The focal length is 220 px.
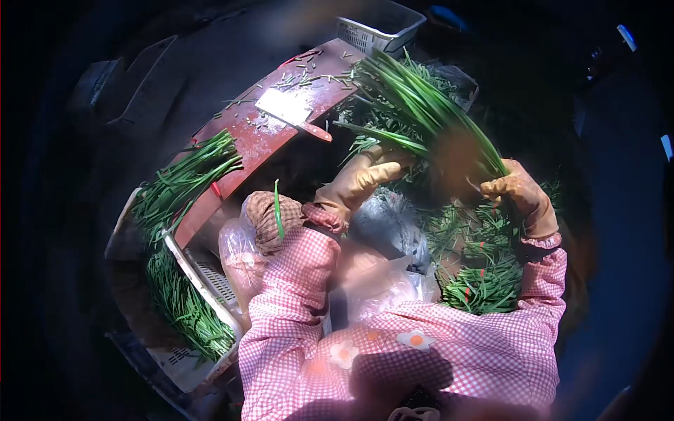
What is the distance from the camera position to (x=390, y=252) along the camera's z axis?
2.166 feet

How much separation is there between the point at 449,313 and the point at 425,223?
0.642 metres

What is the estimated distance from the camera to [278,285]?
0.289 meters

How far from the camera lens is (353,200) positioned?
0.338 meters

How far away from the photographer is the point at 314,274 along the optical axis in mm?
314

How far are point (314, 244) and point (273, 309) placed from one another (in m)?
0.120

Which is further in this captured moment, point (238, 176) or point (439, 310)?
point (238, 176)

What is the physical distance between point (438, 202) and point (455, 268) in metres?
0.317

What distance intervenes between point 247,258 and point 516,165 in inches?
21.17

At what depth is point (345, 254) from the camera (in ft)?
1.485

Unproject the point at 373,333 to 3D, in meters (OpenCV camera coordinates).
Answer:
(0.029, 0.156, 0.242)

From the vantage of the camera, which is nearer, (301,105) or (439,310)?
(439,310)

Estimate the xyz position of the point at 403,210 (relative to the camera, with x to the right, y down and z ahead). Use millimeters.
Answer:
(205, -1, 822)

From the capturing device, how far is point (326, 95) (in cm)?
60.6

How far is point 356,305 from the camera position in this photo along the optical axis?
0.353m

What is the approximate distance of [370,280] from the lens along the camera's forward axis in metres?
0.393

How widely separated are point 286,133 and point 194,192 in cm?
32.2

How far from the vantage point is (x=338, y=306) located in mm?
348

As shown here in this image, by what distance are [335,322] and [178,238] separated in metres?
0.522

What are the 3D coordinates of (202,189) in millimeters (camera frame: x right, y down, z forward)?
(-426, -62, 511)
